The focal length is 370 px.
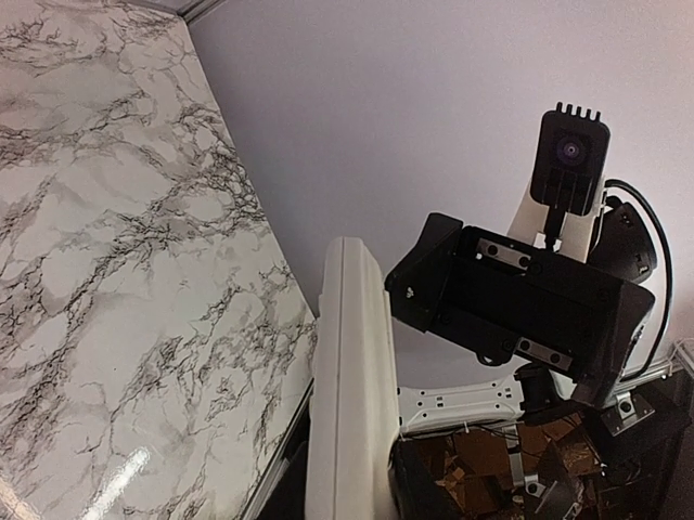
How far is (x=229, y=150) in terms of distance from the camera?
1.894 ft

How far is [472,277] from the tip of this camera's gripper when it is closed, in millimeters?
135

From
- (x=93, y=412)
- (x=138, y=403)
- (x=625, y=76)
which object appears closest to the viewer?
(x=93, y=412)

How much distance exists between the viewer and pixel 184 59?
508 millimetres

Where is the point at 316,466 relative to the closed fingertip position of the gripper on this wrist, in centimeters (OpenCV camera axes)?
(-0.9, -1.3, -2.6)

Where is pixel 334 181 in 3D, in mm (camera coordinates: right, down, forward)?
(-34, -153, 638)

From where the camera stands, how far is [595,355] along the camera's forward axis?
148 mm

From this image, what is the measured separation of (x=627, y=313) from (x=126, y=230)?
433mm

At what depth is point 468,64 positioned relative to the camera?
1.689ft

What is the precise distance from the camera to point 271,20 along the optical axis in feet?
1.79

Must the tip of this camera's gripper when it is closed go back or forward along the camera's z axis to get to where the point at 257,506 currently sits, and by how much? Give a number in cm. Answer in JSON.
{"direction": "back", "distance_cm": 3.2}

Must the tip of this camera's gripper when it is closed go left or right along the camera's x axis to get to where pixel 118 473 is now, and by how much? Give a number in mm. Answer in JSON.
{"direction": "left", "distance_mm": 216}

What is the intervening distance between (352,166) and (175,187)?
0.31 metres

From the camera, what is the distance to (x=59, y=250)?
0.868 feet

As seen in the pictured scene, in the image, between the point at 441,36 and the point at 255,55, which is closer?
the point at 441,36

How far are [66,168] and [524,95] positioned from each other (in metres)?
0.64

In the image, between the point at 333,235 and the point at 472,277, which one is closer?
the point at 472,277

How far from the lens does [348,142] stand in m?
0.61

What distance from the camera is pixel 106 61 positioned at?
0.35m

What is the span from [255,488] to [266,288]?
304 mm

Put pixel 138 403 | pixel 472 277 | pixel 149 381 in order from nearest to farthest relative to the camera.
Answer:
1. pixel 472 277
2. pixel 138 403
3. pixel 149 381

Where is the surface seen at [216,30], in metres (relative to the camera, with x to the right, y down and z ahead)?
(-0.264, -0.454, 0.568)

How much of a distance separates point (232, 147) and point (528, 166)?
1.670 feet

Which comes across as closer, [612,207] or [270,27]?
[612,207]

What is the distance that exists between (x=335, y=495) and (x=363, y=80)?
61.5cm

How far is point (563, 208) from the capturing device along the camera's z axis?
0.16m

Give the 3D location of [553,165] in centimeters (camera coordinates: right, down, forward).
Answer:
(9.9, -5.1, 15.9)
